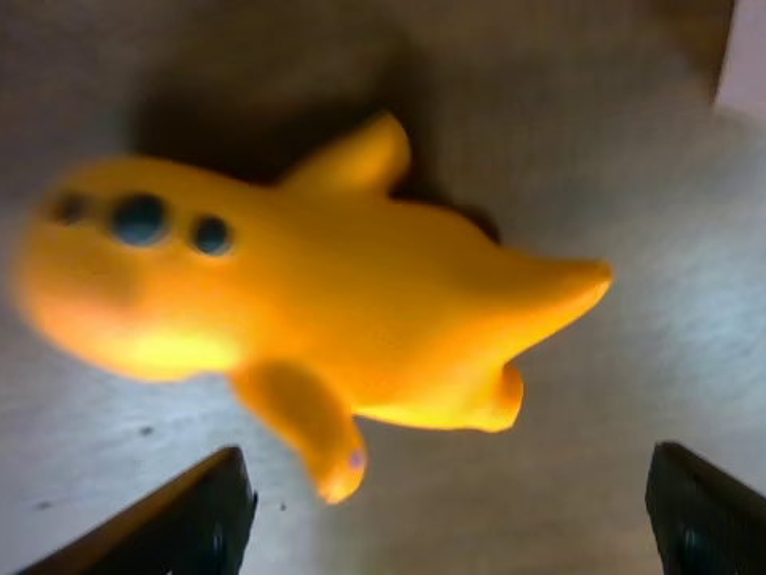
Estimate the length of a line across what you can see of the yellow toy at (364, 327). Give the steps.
Real size ≈ 12.8 cm
Edge pixels: (119, 158), (508, 426)
Size in pixels = sqrt((508 - 119)^2 + (426 - 158)^2) = 472 px
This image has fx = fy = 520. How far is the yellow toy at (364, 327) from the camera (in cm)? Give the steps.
Distance from the camera = focal length * real size / size in pixels = 520 * 12.8 / 472 = 14.1 cm
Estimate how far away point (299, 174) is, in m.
0.148
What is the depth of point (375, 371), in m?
0.134
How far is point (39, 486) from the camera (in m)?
0.238
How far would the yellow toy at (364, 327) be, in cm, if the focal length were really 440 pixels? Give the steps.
Distance from the camera = focal length * real size / size in pixels = 440 * 12.8 / 472 = 11.9 cm
